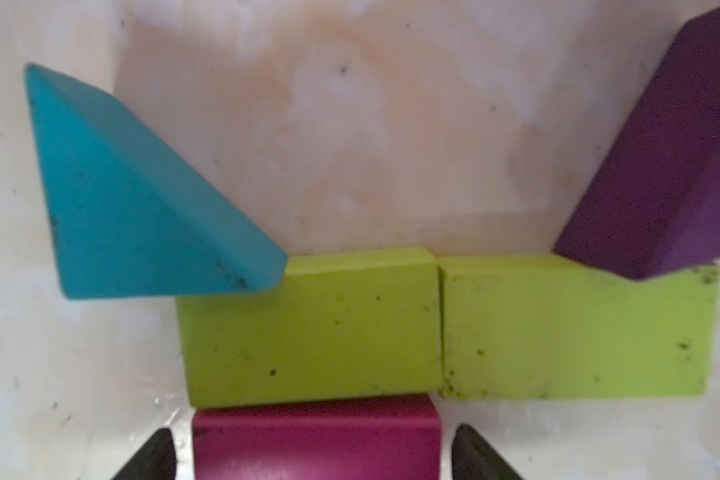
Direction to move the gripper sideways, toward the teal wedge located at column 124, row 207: left.
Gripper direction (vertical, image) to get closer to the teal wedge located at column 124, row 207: up.
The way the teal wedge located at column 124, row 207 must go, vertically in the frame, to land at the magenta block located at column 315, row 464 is down.
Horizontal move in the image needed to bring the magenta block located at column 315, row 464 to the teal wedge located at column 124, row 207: left.
